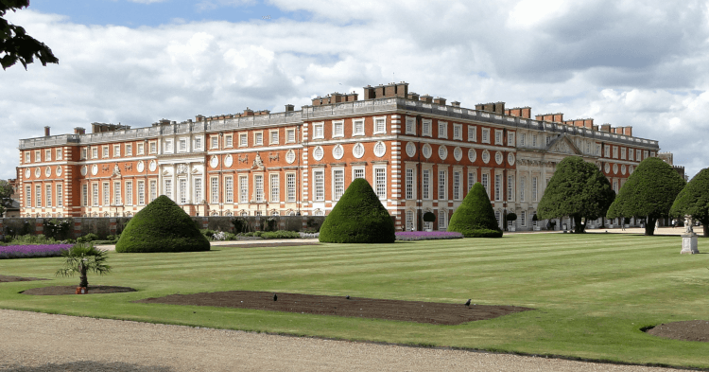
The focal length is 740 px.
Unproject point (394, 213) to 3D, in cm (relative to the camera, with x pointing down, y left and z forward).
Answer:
(202, -295, 5425)

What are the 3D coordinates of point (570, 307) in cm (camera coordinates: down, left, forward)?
(200, -357, 1220)

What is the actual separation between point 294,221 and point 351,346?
3976cm

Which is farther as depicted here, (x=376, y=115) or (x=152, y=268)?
(x=376, y=115)

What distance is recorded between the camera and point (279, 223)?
47750 mm

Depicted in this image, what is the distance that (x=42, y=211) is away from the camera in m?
78.8

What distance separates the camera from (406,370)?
7633 mm

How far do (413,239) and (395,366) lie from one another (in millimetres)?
33871

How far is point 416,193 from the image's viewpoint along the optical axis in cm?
5612

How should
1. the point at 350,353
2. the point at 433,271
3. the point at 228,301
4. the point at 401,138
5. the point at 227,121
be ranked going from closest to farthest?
the point at 350,353 < the point at 228,301 < the point at 433,271 < the point at 401,138 < the point at 227,121

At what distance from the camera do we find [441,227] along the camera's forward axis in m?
58.2

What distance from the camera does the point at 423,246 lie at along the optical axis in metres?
32.5

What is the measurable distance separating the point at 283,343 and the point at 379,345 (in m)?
1.20

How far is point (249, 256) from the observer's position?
2561 cm

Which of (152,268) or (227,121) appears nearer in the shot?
(152,268)

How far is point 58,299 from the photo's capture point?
523 inches

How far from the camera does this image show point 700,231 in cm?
5812

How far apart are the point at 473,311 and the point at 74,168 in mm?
73380

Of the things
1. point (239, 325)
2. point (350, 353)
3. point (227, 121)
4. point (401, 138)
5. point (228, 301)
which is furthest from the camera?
point (227, 121)

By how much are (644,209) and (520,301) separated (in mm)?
40248

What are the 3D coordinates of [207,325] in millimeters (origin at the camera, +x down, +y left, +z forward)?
(1953, 2066, 10375)

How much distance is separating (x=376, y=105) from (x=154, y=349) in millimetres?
47041

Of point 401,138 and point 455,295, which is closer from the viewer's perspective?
point 455,295
